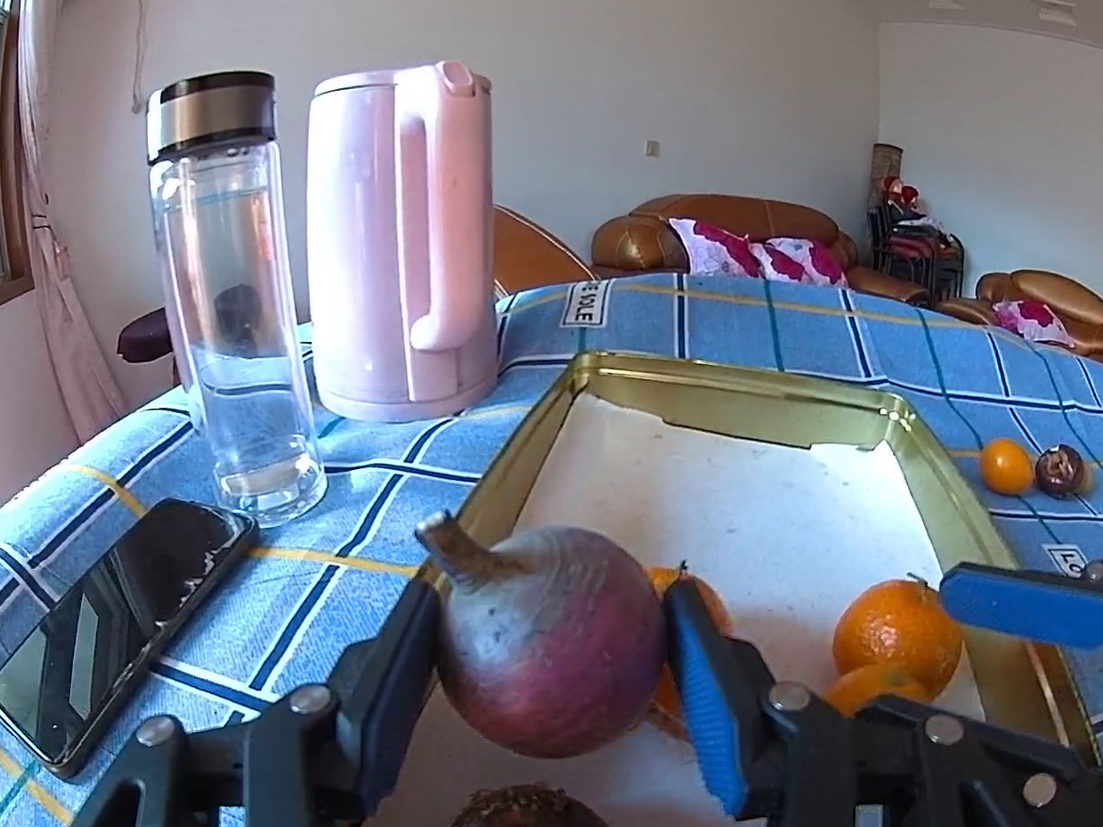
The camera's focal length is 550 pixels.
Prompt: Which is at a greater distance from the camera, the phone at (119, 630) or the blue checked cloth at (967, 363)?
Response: blue checked cloth

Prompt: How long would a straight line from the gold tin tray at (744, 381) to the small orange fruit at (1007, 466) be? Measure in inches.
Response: 7

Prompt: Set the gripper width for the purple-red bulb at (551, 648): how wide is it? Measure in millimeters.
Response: 45

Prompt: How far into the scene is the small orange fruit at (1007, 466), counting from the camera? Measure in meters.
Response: 0.25

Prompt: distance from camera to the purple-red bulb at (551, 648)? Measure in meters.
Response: 0.09

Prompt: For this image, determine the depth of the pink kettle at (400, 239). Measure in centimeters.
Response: 29

